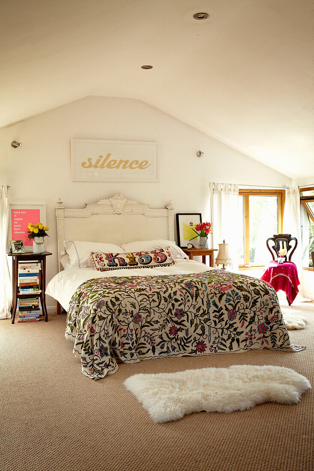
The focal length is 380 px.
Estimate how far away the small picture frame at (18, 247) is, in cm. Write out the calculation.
Edge pixels: (10, 249), (24, 249)
Physical size ≈ 17.5 cm
Size in the image = 24 - 10 = 14 px
Distance from the camera = focal length * physical size / size in the image = 380 * 17.5 / 14 = 475.0 cm
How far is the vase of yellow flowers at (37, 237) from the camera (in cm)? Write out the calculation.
Edge pixels: (38, 222), (38, 253)
Physical size ≈ 37.2 cm
Size in the image = 253 - 222 = 31 px
Distance from the camera = focal length * physical size / size in the image = 380 * 37.2 / 31 = 456.0 cm
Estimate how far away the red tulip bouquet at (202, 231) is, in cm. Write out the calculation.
Edge pixels: (191, 229), (211, 229)
Physical size ≈ 28.3 cm
Size in the image = 211 - 191 = 20 px
Distance from the camera = focal length * physical size / size in the image = 380 * 28.3 / 20 = 537.7 cm
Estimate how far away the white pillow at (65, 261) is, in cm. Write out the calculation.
Edge pixels: (62, 252), (67, 269)
Physical size ≈ 23.2 cm
Size in the image = sqrt((67 - 62)^2 + (269 - 252)^2) = 18 px
Distance from the camera = focal length * physical size / size in the image = 380 * 23.2 / 18 = 489.8 cm
